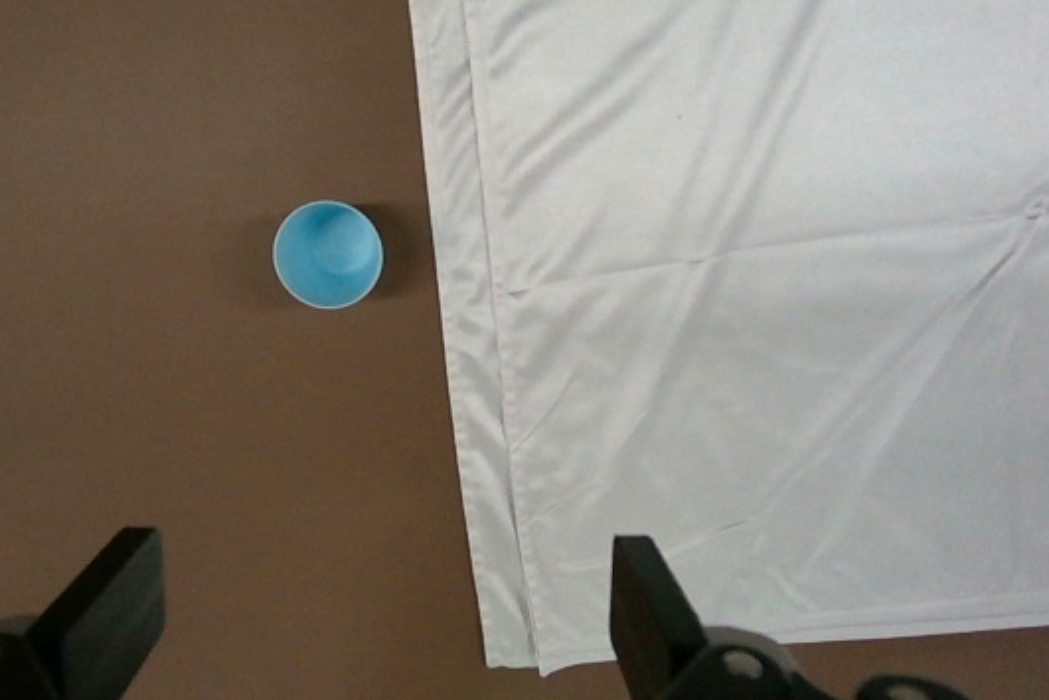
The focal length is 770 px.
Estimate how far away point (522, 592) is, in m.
0.66
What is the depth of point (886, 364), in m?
0.63
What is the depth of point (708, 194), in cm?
60.9
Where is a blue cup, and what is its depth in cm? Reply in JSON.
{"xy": [326, 250], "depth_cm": 61.4}
